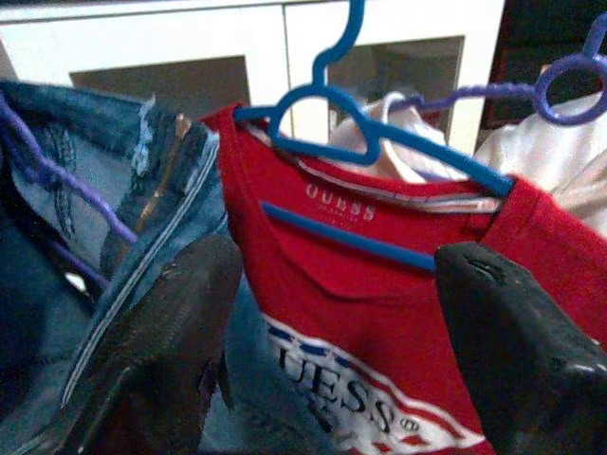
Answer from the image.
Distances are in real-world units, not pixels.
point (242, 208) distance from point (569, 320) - 22.8 cm.
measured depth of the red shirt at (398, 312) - 23.0 cm.
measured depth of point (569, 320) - 6.5 cm.
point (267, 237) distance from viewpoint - 27.1 cm.
